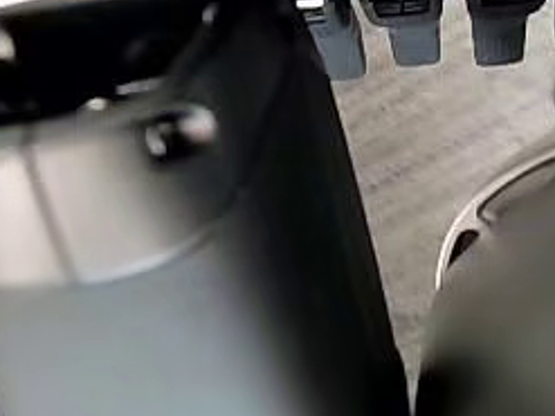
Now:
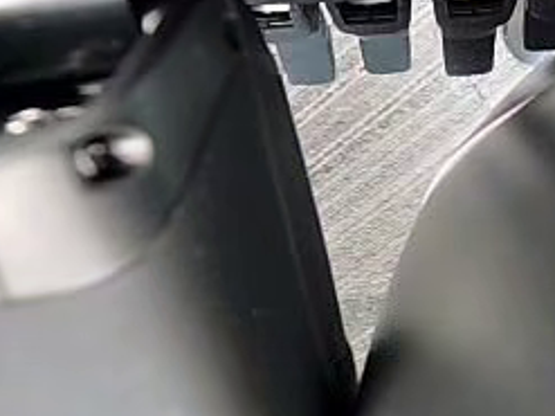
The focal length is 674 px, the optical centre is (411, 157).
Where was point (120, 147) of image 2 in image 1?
moved
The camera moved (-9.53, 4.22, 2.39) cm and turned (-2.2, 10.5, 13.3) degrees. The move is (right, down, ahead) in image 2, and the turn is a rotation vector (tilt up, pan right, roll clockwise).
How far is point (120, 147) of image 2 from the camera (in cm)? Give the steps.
Same point in image 1: it moved, so can't triangulate
Depth by eye ≈ 4.7 cm
